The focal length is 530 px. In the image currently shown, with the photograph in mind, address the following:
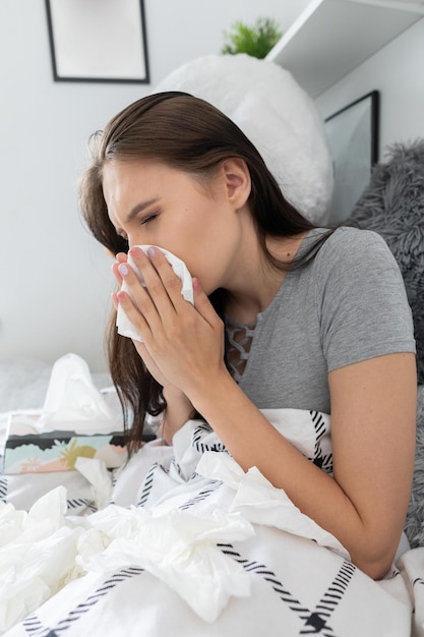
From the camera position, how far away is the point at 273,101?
4.29 feet

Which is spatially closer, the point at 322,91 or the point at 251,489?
the point at 251,489

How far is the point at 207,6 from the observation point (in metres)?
1.90

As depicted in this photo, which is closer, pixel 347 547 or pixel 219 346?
pixel 347 547

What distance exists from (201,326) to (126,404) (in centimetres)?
38

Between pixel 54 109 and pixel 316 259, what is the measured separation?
1458mm

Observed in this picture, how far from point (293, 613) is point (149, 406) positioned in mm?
600

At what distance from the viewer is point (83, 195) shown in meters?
0.90

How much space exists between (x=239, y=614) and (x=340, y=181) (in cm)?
128

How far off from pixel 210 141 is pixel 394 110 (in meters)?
0.65

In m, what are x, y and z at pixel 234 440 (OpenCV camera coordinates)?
(0.03, 0.15, 0.65)

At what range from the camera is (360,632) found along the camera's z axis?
48 centimetres

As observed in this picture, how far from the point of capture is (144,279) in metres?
0.72

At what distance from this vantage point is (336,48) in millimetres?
1293

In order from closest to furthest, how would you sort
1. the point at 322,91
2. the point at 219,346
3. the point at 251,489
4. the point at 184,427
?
the point at 251,489 → the point at 219,346 → the point at 184,427 → the point at 322,91

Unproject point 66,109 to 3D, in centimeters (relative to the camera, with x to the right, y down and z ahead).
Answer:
(-52, -74, 186)

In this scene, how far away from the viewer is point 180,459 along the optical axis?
0.84 m

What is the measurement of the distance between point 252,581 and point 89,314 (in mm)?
1619

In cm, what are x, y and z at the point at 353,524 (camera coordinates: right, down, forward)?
(16, 24, 61)

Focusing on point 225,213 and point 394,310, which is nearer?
point 394,310

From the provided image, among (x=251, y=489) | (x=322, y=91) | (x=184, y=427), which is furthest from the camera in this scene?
(x=322, y=91)

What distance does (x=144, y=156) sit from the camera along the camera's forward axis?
724mm

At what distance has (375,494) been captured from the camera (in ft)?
1.99
